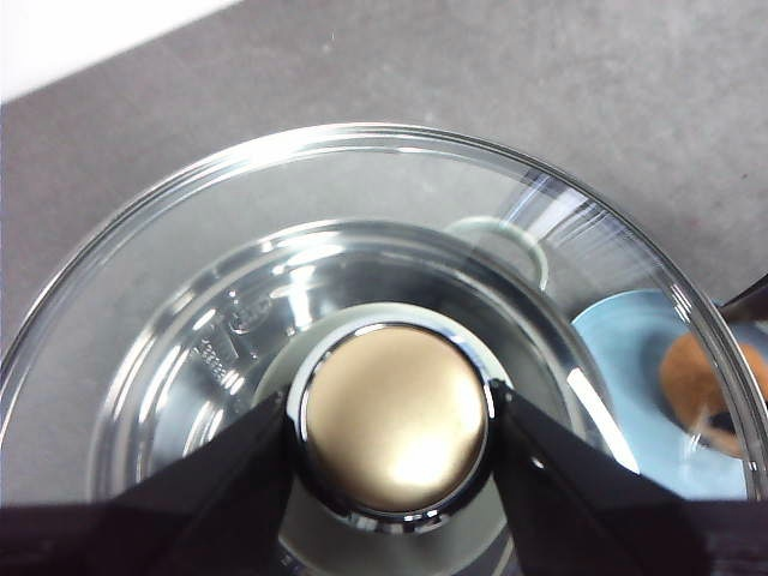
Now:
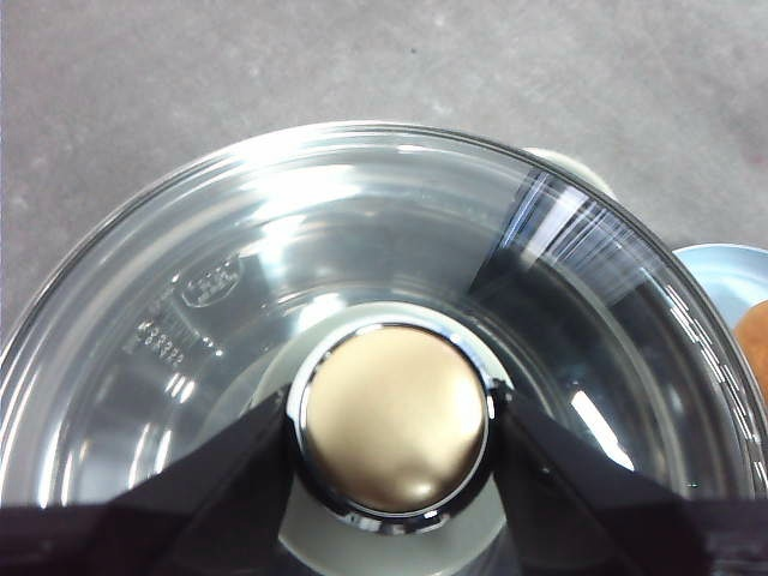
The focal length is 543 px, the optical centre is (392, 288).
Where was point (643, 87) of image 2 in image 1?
[596, 164]
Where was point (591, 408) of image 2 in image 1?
hidden
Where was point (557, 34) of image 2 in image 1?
[525, 124]
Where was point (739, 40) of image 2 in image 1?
[679, 123]
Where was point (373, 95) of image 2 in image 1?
[376, 176]
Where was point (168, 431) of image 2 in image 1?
[223, 411]
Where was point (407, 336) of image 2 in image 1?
moved
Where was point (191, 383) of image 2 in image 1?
[239, 378]
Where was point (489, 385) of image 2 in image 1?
moved
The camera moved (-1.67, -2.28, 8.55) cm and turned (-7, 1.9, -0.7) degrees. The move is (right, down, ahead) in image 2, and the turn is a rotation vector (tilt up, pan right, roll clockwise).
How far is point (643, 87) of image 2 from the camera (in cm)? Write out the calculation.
Match in image 1: (596, 164)
Lens distortion: small
With the camera's turn undone = (596, 164) rotated by (7, -1.9, 0.7) degrees = (585, 96)
Parallax in x = 585 − 643 = -58 px
Pixels from centre = 585 − 392 = 193 px
Depth = (focal length × move right − pixels from centre × move ahead) / parallax = (543 × (-1.67) − 193 × 8.55) / (-58) = (-906.81 − 1650.15) / (-58) = -2556.96 / (-58) = 44.1 cm
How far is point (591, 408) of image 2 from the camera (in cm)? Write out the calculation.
Match in image 1: hidden, so can't triangulate
Depth by eye ≈ 18.9 cm
